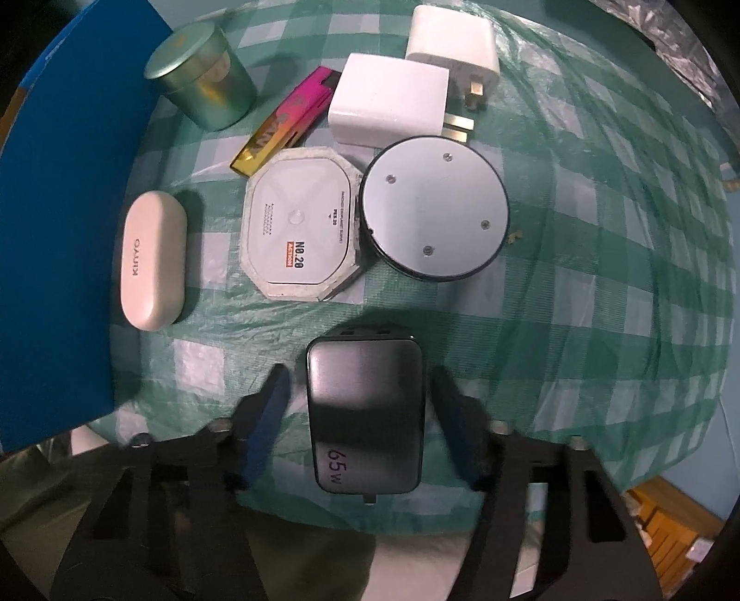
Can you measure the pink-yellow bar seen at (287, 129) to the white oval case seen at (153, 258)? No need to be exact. roughly 9 centimetres
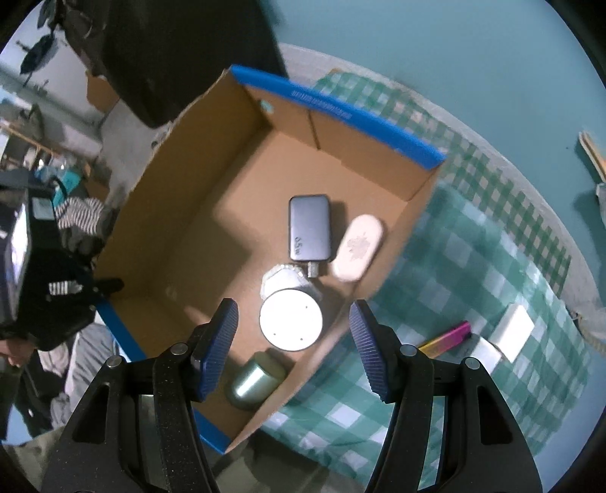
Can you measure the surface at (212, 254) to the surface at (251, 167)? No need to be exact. roughly 12 centimetres
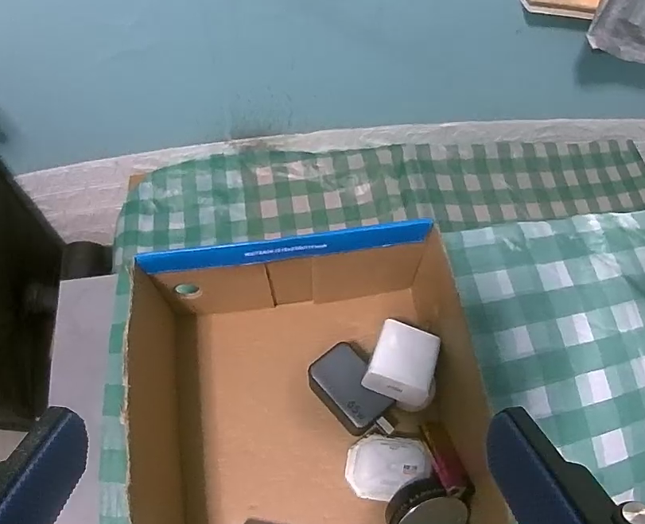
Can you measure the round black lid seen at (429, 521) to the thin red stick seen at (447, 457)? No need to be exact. roughly 5 centimetres
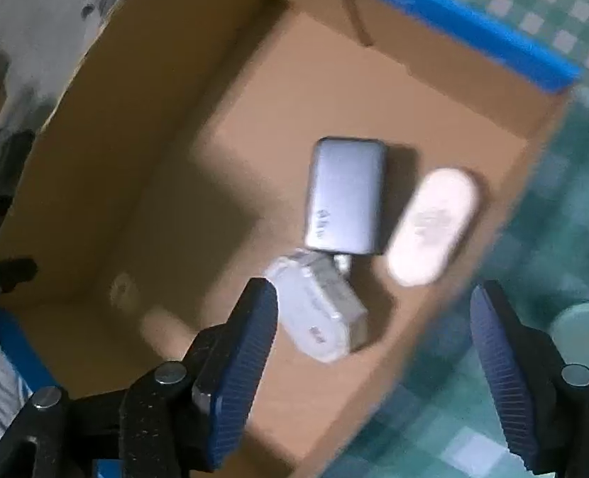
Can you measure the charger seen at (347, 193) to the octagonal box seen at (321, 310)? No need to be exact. roughly 7 centimetres
